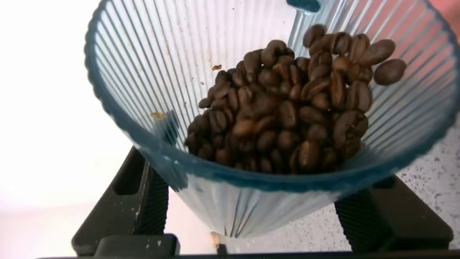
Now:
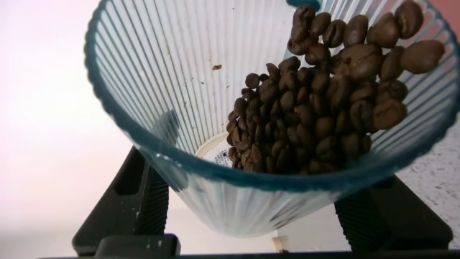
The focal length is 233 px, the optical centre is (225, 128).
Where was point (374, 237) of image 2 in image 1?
on the gripper
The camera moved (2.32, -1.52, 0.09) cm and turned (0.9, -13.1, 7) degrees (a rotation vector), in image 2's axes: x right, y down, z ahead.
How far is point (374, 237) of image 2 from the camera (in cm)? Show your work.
In image 1: it moves with the camera, so can't triangulate
Estimated depth ≈ 7.5 cm
